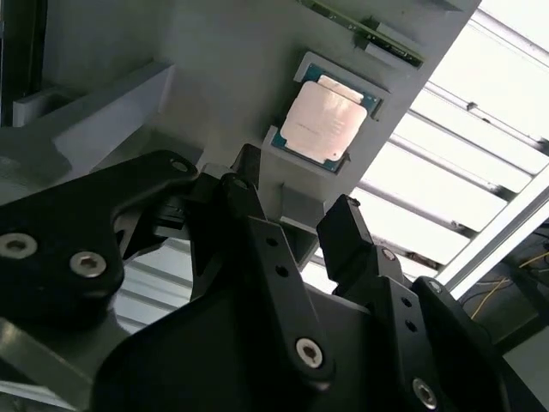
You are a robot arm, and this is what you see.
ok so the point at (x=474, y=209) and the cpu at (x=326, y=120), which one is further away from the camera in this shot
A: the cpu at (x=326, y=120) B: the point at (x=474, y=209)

B

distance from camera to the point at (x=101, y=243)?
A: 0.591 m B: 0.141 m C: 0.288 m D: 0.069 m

D

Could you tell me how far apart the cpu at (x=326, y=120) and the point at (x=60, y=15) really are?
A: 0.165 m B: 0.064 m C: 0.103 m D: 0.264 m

A

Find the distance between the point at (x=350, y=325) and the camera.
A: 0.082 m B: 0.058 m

A

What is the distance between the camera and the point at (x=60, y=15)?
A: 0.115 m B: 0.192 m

B

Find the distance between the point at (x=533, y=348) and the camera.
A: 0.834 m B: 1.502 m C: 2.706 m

B

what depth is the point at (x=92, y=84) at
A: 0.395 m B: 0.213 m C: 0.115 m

B

